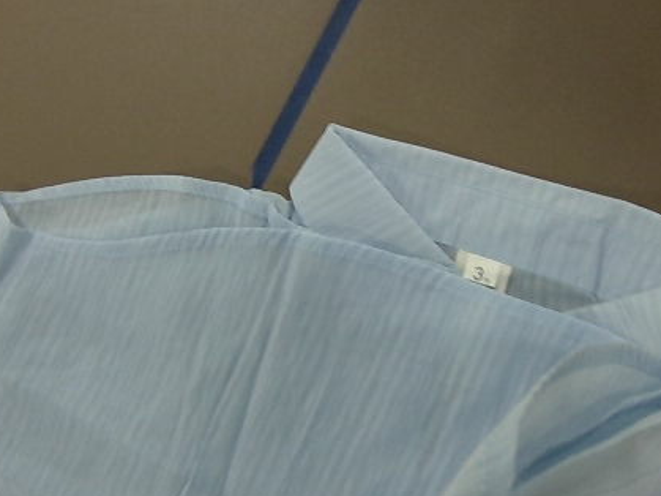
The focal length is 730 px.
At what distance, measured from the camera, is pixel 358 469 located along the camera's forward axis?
0.34m

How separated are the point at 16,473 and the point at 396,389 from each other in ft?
0.68

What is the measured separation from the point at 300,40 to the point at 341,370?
15.9cm

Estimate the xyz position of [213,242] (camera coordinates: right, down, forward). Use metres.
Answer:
(-0.057, -0.003, 0.360)

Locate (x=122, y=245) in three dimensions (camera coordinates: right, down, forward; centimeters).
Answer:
(-10.6, -0.1, 37.6)

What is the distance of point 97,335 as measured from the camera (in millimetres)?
378

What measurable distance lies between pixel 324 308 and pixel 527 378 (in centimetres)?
9.7

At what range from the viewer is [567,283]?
0.31 metres

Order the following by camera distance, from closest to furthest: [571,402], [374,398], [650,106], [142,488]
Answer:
[571,402] < [650,106] < [374,398] < [142,488]

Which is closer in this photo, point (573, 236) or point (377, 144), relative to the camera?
point (573, 236)

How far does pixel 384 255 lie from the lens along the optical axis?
0.34 meters

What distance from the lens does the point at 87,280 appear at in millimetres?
381

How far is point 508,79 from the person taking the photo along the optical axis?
32.5 cm

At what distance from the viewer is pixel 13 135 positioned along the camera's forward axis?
1.309 ft

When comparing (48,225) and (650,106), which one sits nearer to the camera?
(650,106)

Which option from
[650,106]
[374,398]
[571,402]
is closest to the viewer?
[571,402]

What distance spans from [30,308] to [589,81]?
30.0 cm

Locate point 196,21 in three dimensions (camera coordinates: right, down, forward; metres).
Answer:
(-0.068, -0.115, 0.369)

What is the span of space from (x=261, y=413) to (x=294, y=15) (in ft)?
0.63

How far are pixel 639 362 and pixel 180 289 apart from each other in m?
0.21

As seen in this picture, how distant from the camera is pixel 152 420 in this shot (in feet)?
1.20

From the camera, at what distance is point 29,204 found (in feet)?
1.29
